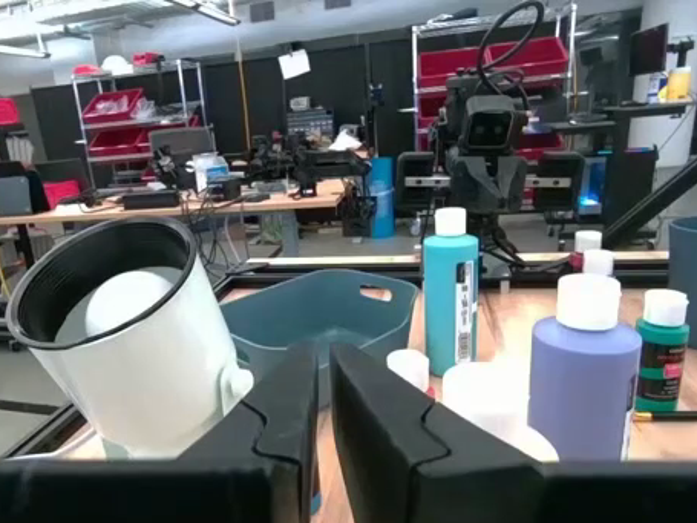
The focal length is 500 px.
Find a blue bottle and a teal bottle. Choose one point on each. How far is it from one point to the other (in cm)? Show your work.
Blue bottle: at (449, 255), depth ~ 45.1 cm
Teal bottle: at (664, 330), depth ~ 38.2 cm
Difference in the image plane ~ 15.7 cm
Depth difference = 45.1 - 38.2 = 6.9 cm
Straight-line distance = sqrt(difference in the image plane**2 + depth difference**2) = sqrt(15.7**2 + 6.9**2) = 17.1 cm
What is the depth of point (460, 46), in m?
4.268
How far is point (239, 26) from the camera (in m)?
4.883
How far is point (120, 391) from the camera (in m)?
0.253
